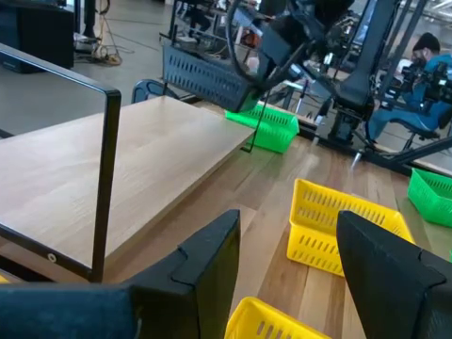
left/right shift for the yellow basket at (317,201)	right by 60 mm
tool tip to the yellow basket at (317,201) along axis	295 mm
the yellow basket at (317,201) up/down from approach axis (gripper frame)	down by 131 mm
